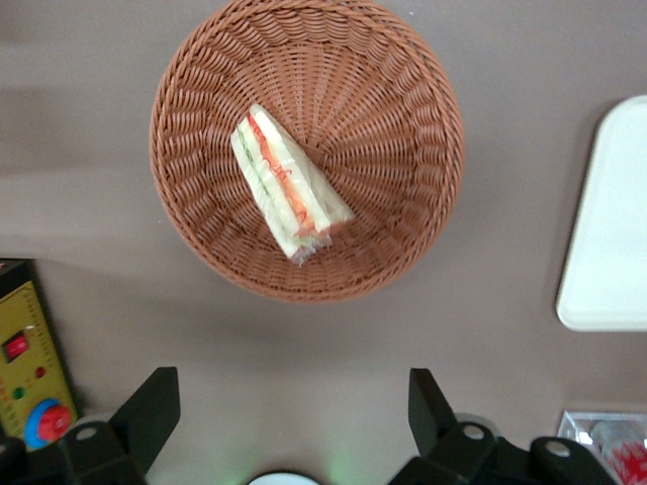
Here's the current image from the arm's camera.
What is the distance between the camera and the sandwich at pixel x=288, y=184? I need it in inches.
Around 13.0 inches
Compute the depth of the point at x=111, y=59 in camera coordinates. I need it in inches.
Around 15.2 inches
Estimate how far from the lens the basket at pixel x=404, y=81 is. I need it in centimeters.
Around 35.7 centimeters
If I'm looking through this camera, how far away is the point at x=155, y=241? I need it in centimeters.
Around 46.7 centimeters
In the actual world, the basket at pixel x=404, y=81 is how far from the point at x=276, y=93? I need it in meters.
Around 0.123 meters
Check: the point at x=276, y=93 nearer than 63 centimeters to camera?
Yes
